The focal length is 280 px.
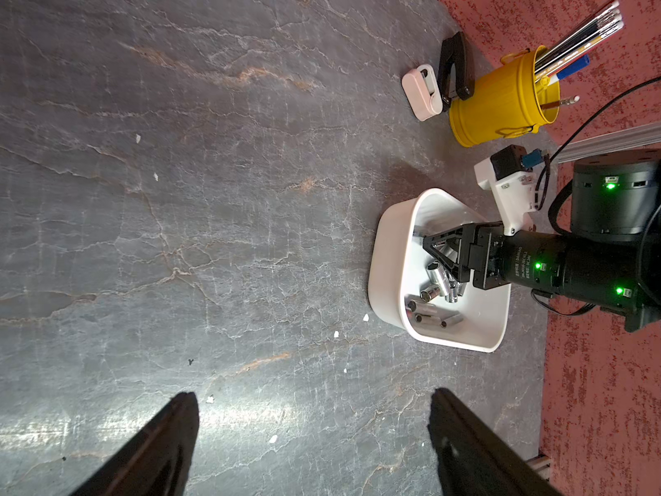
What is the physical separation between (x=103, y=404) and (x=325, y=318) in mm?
202

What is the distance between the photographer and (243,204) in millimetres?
257

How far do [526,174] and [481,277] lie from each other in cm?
11.5

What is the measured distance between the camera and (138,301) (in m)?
0.21

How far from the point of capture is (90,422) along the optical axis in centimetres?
18.7

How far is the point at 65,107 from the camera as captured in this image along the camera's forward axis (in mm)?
180

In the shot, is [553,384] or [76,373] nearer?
[76,373]

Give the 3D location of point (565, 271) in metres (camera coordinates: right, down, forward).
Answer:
(0.218, 0.020, 0.275)

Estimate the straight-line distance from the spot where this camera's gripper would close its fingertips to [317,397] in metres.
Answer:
0.23

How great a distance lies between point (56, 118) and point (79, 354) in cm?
15.3

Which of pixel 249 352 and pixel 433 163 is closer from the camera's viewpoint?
pixel 249 352

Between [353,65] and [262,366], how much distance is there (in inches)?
13.29

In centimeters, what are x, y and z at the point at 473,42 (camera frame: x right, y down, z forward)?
(26.5, -36.1, 54.0)

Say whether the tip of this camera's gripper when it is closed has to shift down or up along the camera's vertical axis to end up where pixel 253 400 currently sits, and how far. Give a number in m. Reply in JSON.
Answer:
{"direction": "down", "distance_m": 0.086}

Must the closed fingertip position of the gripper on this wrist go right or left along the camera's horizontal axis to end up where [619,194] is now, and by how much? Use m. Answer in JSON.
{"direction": "right", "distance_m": 0.227}

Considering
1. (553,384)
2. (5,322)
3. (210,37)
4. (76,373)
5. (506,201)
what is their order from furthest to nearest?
(553,384) > (506,201) > (210,37) > (76,373) > (5,322)

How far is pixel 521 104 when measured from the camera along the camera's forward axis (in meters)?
0.39

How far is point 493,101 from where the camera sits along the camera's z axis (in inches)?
16.21

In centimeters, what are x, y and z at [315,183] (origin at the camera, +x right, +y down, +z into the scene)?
(-1.8, -6.7, 30.6)

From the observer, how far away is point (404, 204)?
12.97 inches

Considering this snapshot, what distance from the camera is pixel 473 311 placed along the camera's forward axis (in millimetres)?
462

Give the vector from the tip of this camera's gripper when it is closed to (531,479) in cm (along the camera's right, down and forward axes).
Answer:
(5.0, -0.3, -3.2)

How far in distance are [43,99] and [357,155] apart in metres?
0.28

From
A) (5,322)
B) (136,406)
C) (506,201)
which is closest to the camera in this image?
(5,322)

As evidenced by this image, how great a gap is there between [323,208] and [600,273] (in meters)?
0.25

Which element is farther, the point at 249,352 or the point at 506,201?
the point at 506,201

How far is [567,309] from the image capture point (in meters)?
0.73
